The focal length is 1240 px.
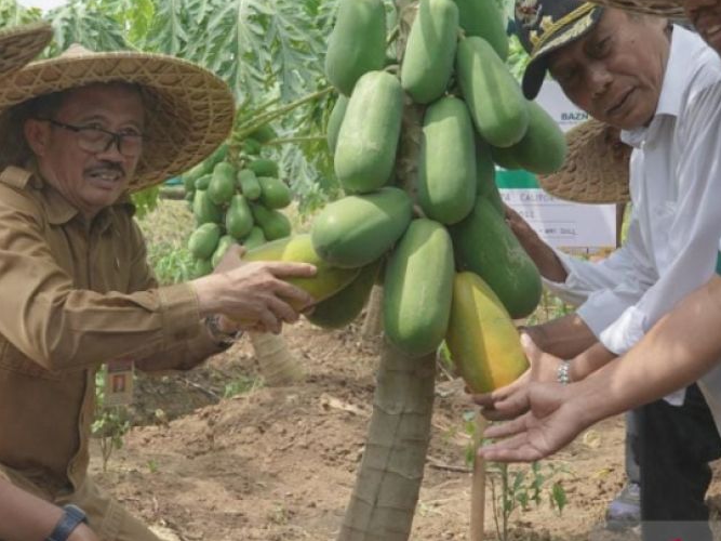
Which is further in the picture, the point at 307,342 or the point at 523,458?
the point at 307,342

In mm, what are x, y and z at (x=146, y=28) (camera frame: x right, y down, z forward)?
(-1206, -1360, 6960)

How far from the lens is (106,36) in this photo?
588 cm

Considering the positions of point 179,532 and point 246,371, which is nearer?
point 179,532

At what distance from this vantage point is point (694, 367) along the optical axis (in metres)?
2.63

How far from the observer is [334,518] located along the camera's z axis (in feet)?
16.8

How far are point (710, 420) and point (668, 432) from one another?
0.52 ft

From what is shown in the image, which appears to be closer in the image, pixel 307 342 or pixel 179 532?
pixel 179 532

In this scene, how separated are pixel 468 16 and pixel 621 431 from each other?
395 cm

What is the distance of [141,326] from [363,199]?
71 centimetres

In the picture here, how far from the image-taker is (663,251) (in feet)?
10.8

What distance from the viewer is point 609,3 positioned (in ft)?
8.97

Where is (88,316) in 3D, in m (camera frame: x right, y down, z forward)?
(-0.67, 0.11, 3.08)

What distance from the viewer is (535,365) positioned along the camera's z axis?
298 cm

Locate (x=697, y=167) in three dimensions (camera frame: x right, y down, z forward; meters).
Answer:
(0.81, -0.25, 2.98)

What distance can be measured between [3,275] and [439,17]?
1.29 m

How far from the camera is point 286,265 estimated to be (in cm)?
283

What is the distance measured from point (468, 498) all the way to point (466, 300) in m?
2.64

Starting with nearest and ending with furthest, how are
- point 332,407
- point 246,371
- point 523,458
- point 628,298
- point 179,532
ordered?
1. point 523,458
2. point 628,298
3. point 179,532
4. point 332,407
5. point 246,371

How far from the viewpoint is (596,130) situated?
4479mm

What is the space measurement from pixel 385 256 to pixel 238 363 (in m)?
5.45

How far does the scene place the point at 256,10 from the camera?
5578mm

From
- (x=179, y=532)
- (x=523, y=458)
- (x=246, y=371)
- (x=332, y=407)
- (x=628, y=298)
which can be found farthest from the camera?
(x=246, y=371)
